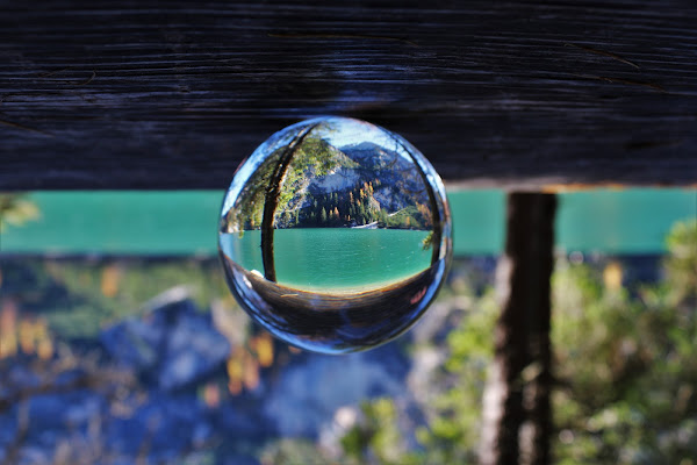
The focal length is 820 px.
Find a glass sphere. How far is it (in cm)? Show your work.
Location: (336, 234)
Endpoints: (331, 352), (340, 117)
Apparent size = √((340 − 331)² + (352 − 117)²) = 235 px
Real size ≈ 8.0 cm
Distance from the camera = focal length × real size ÷ apparent size = 820 × 8.0 ÷ 235 = 27.9 cm
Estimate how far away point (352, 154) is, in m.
0.28
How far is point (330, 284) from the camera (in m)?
0.28
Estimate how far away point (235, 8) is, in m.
0.22
